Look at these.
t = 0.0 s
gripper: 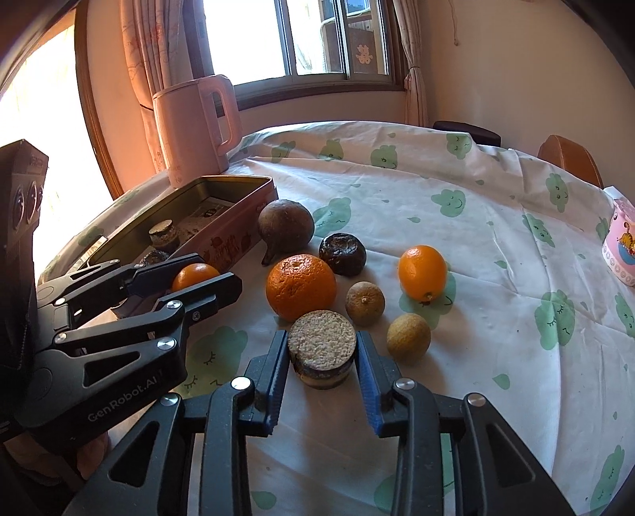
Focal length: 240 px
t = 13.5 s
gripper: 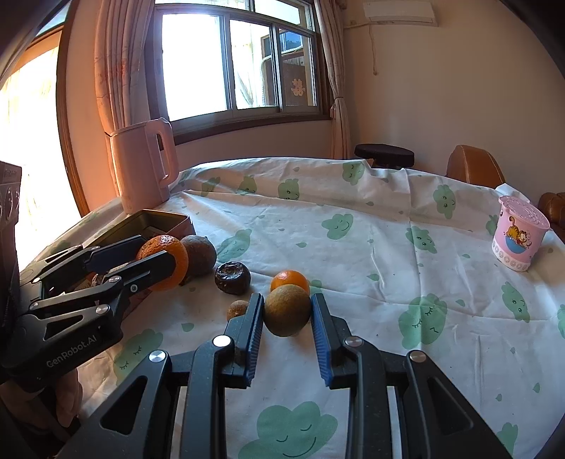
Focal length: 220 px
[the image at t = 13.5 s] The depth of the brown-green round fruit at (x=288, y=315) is 0.104m.
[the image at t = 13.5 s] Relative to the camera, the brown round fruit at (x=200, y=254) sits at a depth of 0.220m.
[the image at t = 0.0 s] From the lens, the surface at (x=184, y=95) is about 0.303m away.
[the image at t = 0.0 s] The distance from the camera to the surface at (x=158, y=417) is 0.052m.
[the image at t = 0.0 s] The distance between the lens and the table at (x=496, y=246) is 0.194m.
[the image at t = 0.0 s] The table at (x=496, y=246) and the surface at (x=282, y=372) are 0.225m apart.
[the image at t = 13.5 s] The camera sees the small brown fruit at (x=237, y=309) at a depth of 0.169m.
